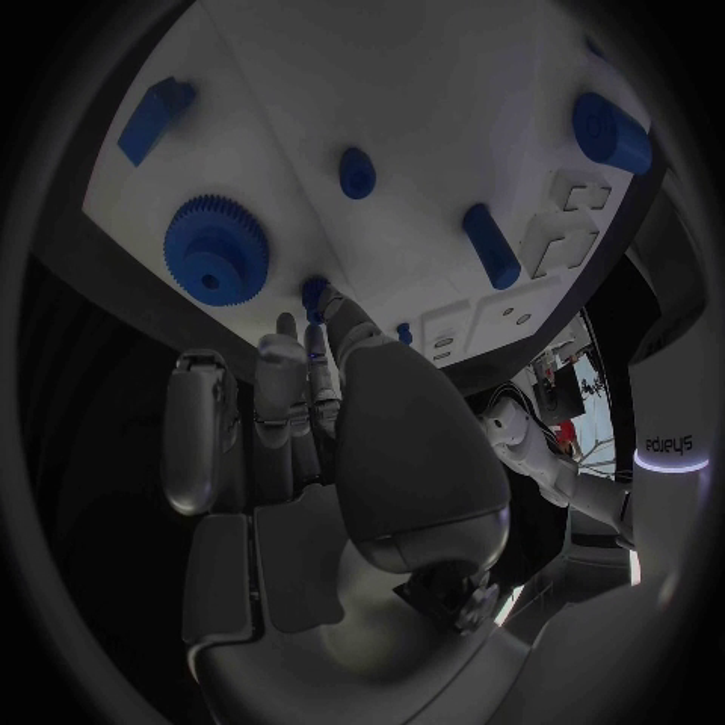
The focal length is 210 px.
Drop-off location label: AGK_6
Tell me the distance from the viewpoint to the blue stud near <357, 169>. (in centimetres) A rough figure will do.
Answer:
Approximately 6 centimeters
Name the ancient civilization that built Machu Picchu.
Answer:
The Inca
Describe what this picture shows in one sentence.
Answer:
A dark robotic hand reaches toward a pale work surface with several blue parts on it, including a toothed gear and some cylinders.
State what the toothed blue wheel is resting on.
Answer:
The toothed blue wheel is on the pale work surface.
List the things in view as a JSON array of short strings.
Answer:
["robotic hand", "blue gear", "blue cylinders", "angular blue block", "small blue part", "pale work surface", "white fixtures with slots and holes", "robot arm"]
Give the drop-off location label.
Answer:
AGK_6
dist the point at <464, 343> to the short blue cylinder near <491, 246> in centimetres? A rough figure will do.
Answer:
Approximately 20 centimeters
